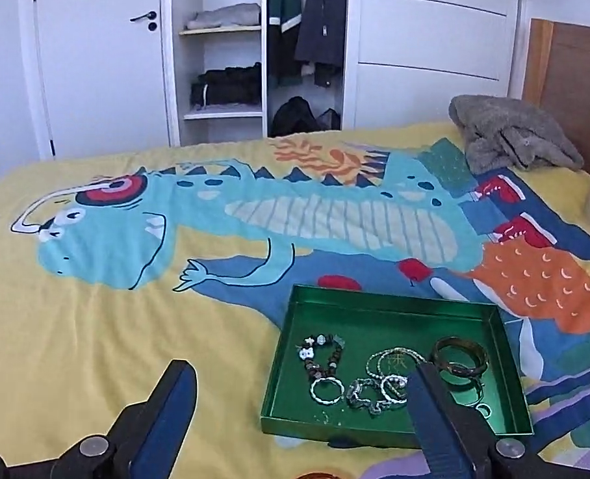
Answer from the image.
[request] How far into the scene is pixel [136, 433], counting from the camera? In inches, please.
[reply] 3.1 inches
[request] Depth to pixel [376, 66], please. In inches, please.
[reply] 58.4 inches
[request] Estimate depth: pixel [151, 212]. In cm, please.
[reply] 80.7 centimeters
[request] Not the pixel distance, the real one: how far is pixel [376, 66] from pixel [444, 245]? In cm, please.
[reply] 105.8 centimeters
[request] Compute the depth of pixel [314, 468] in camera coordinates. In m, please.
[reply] 0.354 meters
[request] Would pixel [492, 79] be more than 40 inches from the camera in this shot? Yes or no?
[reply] yes
